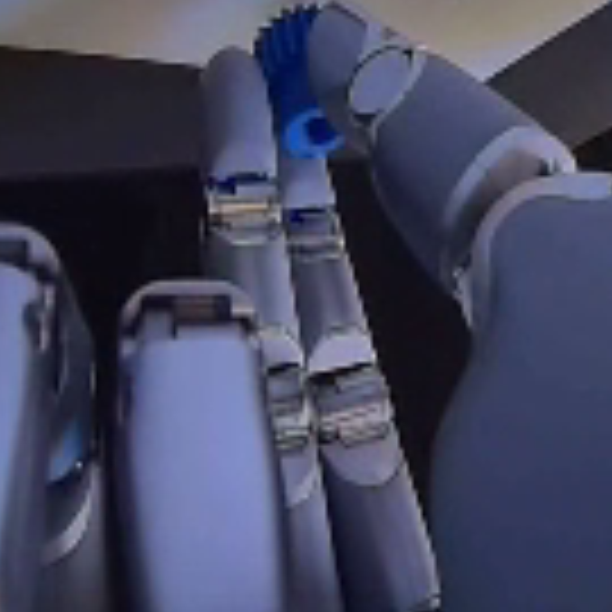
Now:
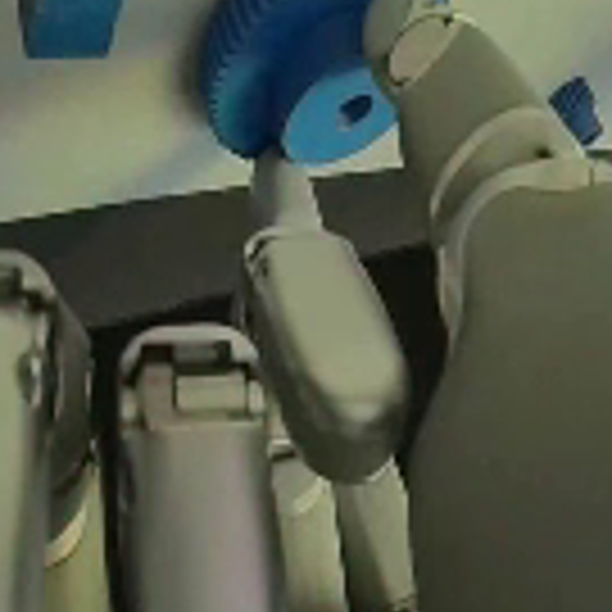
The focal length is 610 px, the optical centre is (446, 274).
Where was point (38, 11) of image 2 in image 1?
moved
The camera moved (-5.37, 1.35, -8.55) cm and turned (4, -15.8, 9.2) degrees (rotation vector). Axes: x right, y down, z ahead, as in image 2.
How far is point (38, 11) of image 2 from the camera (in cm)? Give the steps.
In image 1: it moved, so can't triangulate
Estimated depth ≈ 6.2 cm
